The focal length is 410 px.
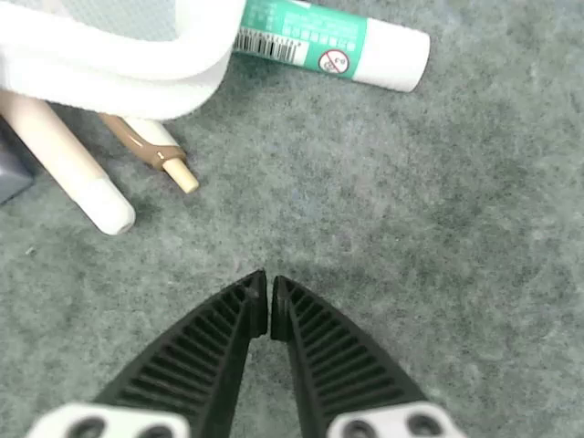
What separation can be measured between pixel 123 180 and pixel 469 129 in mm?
125

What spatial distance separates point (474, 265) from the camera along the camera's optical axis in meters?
0.15

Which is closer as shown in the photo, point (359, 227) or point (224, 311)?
point (224, 311)

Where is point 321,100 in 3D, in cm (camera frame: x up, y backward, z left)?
(4.3, -14.8, -0.8)

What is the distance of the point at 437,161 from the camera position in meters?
0.15

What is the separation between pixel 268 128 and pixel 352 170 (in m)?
0.03

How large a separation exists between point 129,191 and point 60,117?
3.3cm

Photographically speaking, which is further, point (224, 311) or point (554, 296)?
point (554, 296)

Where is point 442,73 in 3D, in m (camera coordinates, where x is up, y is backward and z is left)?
(0.055, -0.155, -0.053)

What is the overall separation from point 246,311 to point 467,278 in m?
0.08

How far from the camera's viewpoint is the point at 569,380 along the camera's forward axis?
0.15 m

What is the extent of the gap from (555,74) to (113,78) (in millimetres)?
160

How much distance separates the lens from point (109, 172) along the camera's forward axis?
0.445ft

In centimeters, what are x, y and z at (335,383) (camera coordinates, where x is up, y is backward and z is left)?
(-3.6, -8.9, -0.8)

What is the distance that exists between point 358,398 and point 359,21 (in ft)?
0.37

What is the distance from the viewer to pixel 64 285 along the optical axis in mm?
131

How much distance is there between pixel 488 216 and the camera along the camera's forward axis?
0.15 metres

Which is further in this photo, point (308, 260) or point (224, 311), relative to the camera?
point (308, 260)

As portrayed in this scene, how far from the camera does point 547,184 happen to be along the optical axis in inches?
6.17

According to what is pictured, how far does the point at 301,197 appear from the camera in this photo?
0.14 metres

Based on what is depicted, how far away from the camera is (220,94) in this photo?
14.3cm
